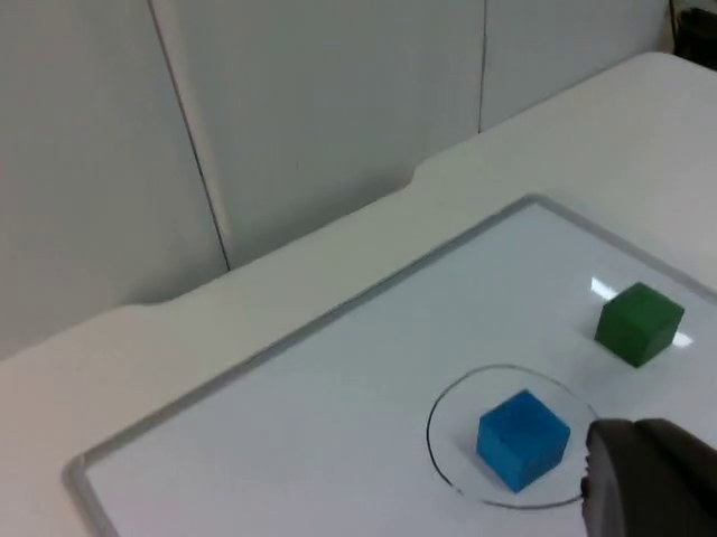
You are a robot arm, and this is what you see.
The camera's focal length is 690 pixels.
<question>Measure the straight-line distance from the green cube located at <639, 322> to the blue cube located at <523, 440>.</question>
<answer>16.5cm</answer>
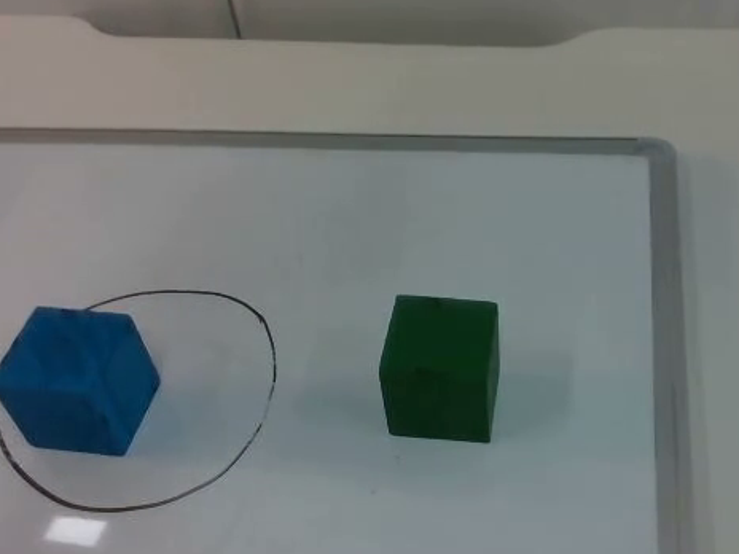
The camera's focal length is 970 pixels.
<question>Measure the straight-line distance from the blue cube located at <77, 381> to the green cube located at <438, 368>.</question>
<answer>16.2cm</answer>
